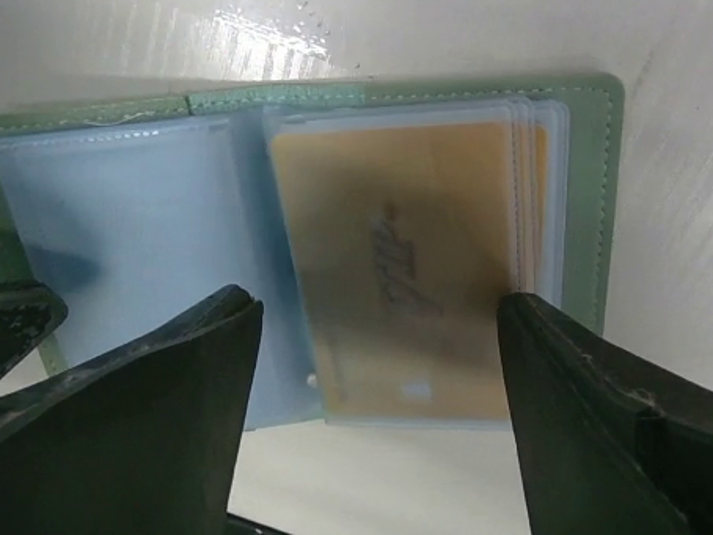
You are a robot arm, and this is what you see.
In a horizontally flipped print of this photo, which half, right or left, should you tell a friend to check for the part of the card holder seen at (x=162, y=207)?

right

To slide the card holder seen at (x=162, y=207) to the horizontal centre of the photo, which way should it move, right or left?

right

